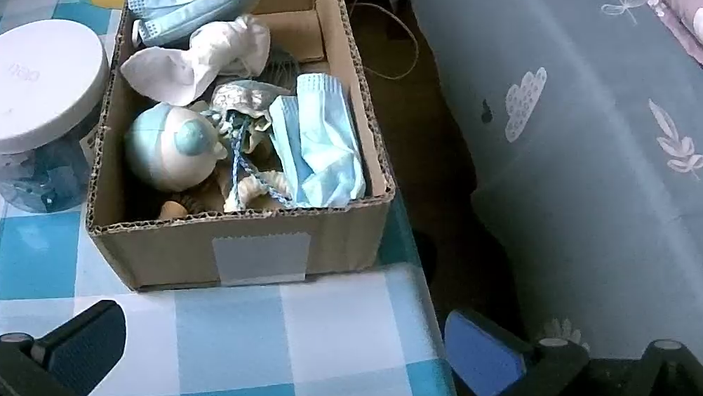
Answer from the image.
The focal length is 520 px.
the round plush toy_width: 48 mm
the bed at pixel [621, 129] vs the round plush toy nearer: the round plush toy
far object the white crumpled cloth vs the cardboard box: the white crumpled cloth
